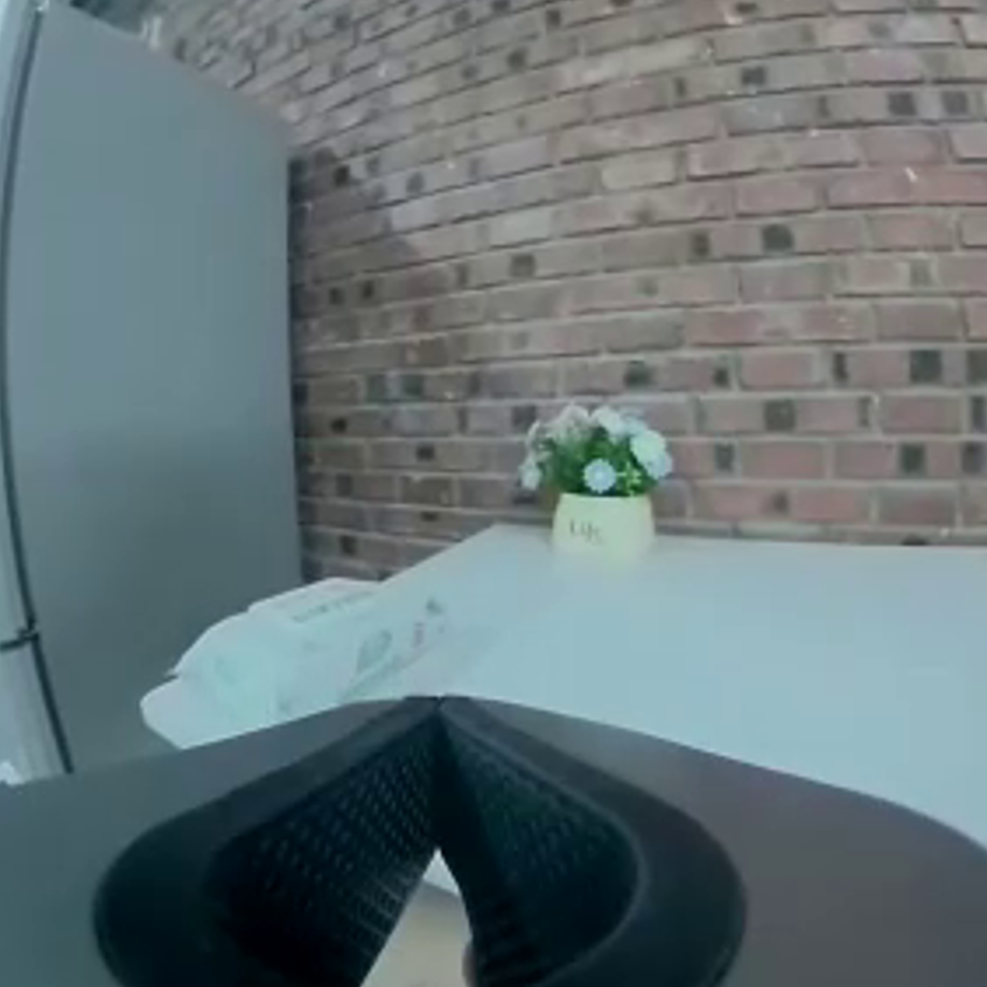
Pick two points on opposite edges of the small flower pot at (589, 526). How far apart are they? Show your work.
Physical size ≈ 11.6 cm
Edges: (554, 524), (652, 529)
Apparent size = √((652 - 554)² + (529 - 524)²) = 98 px
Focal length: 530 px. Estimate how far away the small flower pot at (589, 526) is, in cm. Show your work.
Depth = focal length · physical size / apparent size = 530 · 11.6 / 98 = 62.7 cm
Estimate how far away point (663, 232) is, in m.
0.661
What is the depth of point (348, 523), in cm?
93.7
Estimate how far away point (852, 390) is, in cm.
57.3
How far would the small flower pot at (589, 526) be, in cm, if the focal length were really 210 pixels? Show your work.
Depth = focal length · physical size / apparent size = 210 · 11.6 / 98 = 24.9 cm
